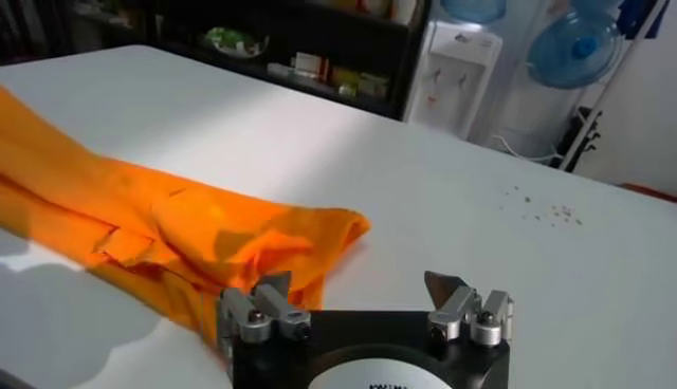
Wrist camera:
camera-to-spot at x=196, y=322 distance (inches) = 10.3
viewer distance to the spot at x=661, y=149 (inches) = 64.7
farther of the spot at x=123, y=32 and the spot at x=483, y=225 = spot at x=123, y=32
